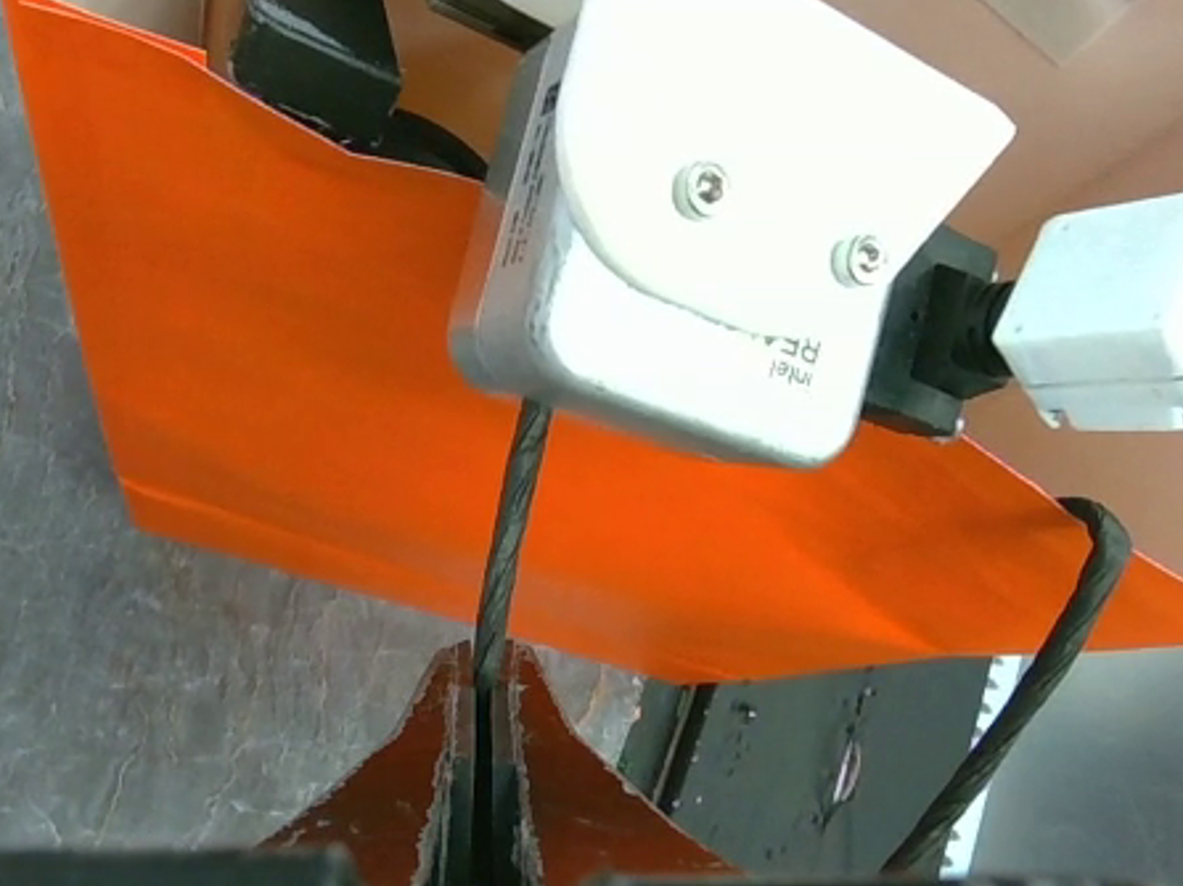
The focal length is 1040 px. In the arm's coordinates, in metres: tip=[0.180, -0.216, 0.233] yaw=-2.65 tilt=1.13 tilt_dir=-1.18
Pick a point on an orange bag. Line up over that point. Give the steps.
Orange bag: pixel (263, 273)
Spot straight below the gripper: (354, 742)
Gap right in the picture ≈ -0.035 m
Gap up in the picture ≈ 0.065 m
Picture right, in the arm's axes = (cos(yaw), sin(yaw)) = (cos(-2.65), sin(-2.65)) = (-0.882, -0.472)
Picture up, in the arm's axes = (-sin(yaw), cos(yaw)) = (0.472, -0.882)
Move = gap right × picture right + gap up × picture up = -0.035 × (-0.882, -0.472) + 0.065 × (0.472, -0.882) = (0.062, -0.041) m
Goal = tip + move = (0.180, -0.216) + (0.062, -0.041) = (0.242, -0.257) m
Distance to move = √(0.062² + (-0.041)²) = 0.074 m
Already lined up (within 0.02 m)? 0.074 ≥ 0.02, so no
